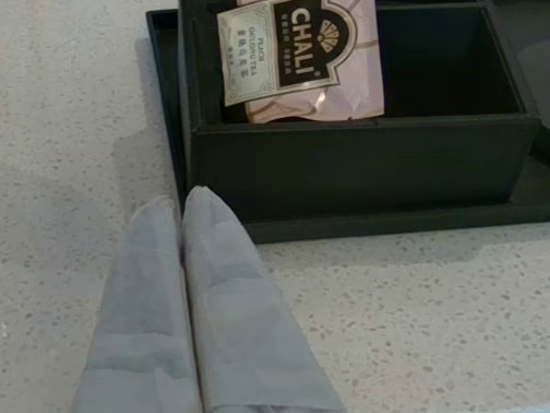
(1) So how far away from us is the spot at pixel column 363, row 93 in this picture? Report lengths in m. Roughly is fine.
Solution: Approximately 0.36 metres.
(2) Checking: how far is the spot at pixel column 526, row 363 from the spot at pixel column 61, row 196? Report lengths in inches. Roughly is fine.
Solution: The distance is about 10 inches.
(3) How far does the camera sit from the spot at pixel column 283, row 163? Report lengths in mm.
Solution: I'd say 356 millimetres.
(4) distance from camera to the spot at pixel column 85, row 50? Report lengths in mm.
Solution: About 518 millimetres from the camera.
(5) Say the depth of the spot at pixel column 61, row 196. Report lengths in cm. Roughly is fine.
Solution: Somewhere near 39 centimetres.
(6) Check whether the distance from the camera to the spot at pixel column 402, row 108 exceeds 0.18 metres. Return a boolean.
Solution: True
